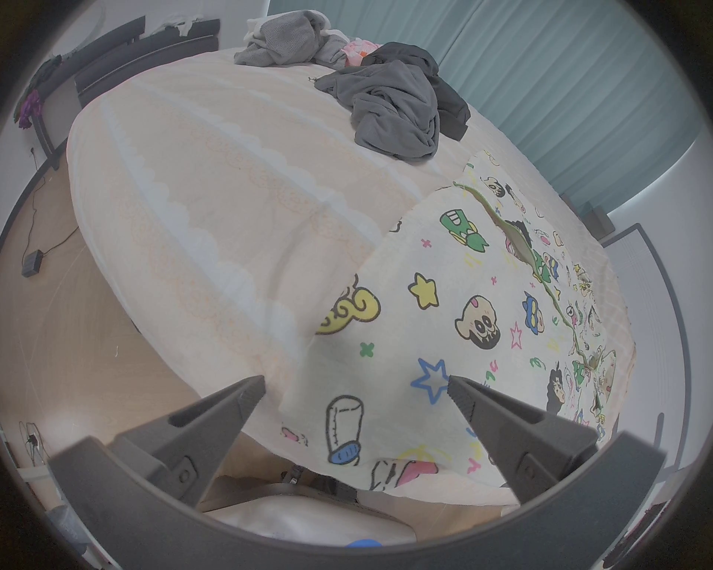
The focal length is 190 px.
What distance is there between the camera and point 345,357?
8.7 cm

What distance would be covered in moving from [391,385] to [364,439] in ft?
0.102

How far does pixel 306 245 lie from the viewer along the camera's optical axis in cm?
10.1

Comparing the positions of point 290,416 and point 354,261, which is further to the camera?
point 354,261

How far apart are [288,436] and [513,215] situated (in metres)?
0.307

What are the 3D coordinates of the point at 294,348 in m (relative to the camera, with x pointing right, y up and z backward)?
(-0.028, -0.029, -0.083)

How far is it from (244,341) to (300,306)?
31mm

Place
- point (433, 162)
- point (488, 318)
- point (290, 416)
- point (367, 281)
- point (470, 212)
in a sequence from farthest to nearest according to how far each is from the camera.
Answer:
point (433, 162)
point (470, 212)
point (488, 318)
point (367, 281)
point (290, 416)

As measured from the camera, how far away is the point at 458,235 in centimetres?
14.2

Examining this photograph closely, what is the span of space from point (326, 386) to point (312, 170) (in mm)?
138

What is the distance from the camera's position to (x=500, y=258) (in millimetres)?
150

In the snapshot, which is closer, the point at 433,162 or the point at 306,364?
the point at 306,364

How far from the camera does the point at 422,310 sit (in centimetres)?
10.8

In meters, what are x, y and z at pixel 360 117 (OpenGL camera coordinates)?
(0.004, 0.167, -0.153)

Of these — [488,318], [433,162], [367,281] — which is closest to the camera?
[367,281]

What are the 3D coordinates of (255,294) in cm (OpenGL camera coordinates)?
(-4.8, -0.5, -8.5)

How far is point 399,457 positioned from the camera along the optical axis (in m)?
0.080

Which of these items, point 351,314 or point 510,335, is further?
point 510,335

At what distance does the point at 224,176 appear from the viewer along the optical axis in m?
0.101

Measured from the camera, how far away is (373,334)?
0.095 metres

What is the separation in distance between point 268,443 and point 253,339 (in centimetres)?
5.6

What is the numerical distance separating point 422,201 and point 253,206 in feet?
0.419

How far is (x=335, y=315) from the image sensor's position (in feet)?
0.303
